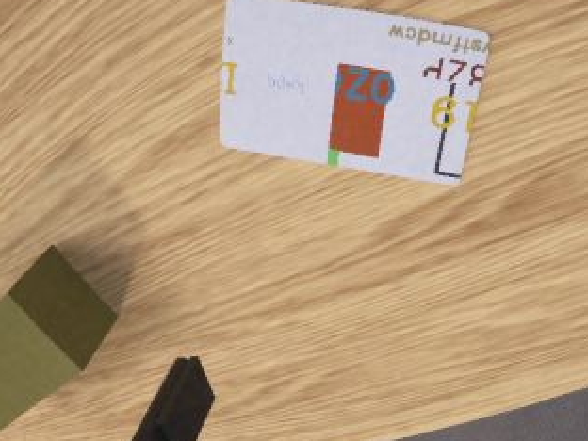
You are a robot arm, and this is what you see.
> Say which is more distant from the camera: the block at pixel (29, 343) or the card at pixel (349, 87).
the block
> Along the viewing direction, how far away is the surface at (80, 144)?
approximately 220 mm
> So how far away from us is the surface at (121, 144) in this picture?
approximately 214 mm
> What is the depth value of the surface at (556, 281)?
approximately 193 mm
